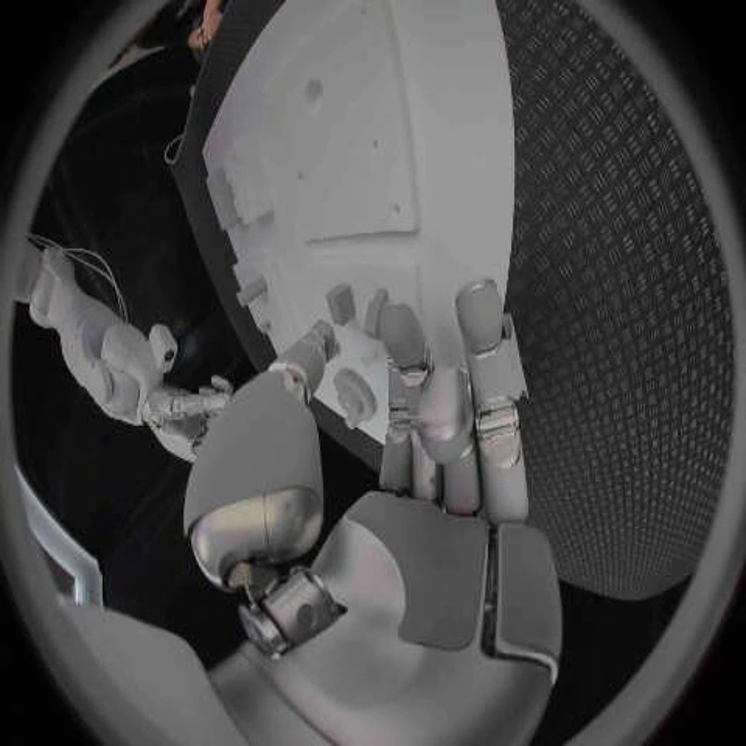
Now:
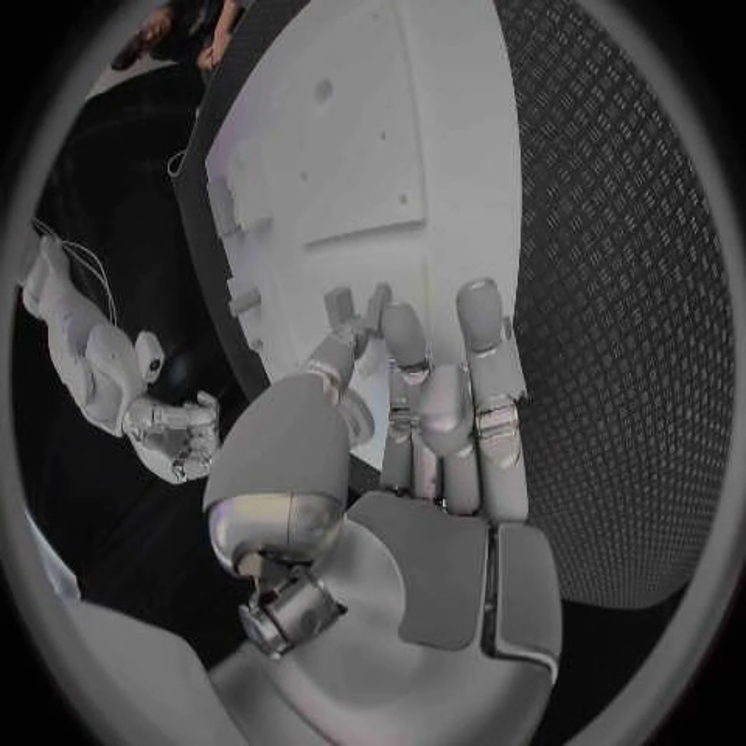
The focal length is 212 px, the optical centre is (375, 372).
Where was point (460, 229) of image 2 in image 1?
[454, 236]
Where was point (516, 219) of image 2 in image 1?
[510, 231]
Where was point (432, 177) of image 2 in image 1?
[427, 183]
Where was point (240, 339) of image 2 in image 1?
[250, 325]
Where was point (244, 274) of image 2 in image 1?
[250, 264]
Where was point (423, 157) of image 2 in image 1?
[417, 162]
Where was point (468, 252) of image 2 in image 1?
[461, 258]
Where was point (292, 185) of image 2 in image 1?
[290, 184]
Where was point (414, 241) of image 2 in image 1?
[409, 245]
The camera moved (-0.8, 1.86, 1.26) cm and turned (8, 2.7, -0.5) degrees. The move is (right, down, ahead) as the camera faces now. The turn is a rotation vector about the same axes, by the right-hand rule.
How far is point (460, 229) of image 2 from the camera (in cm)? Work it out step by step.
Same point in image 1: (454, 236)
Lens distortion: too large to triangulate
Depth by eye ~ 10.5 cm
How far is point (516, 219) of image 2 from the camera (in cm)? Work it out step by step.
Same point in image 1: (510, 231)
Lens distortion: too large to triangulate
Depth by eye ~ 8.4 cm
